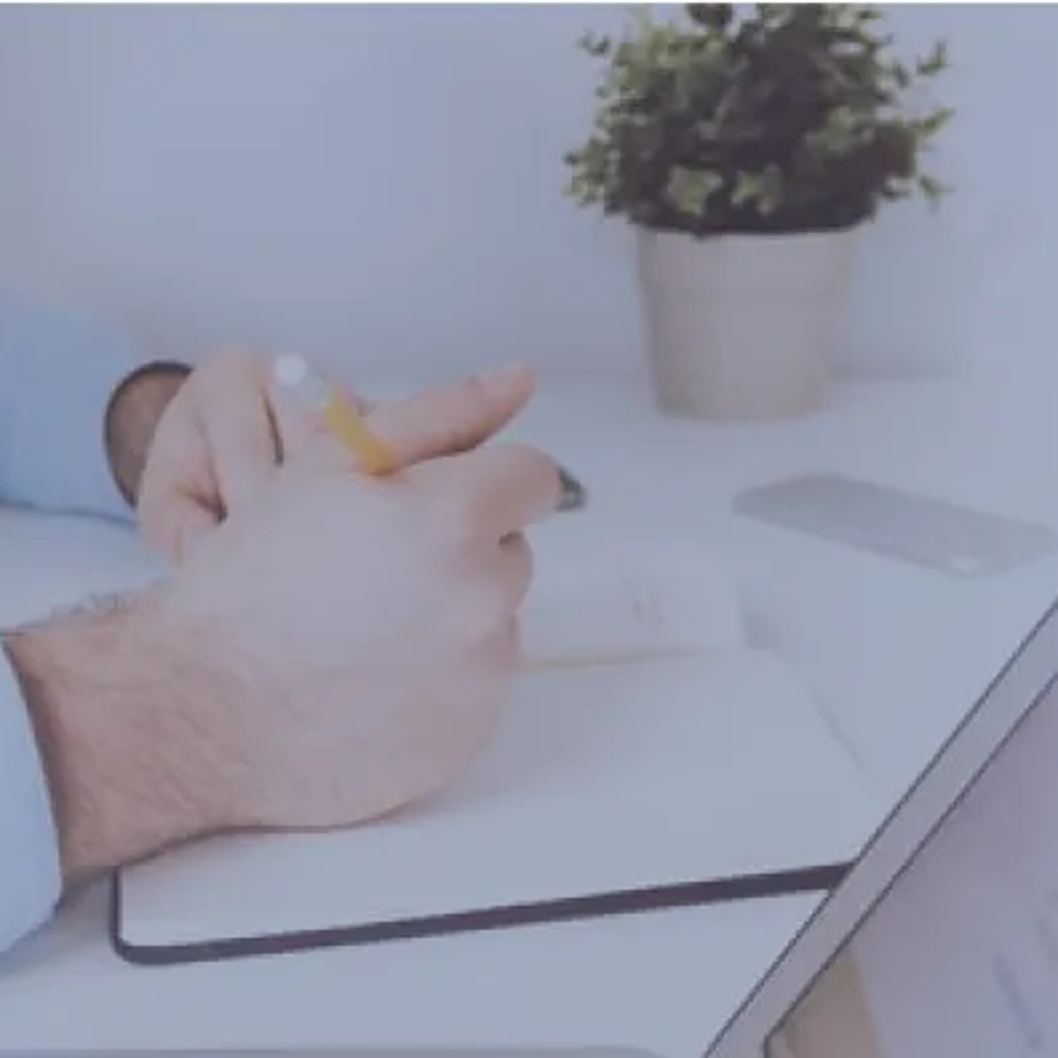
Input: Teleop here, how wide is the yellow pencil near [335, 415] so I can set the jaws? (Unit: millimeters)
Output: 8
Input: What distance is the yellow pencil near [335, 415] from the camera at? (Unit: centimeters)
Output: 74.2
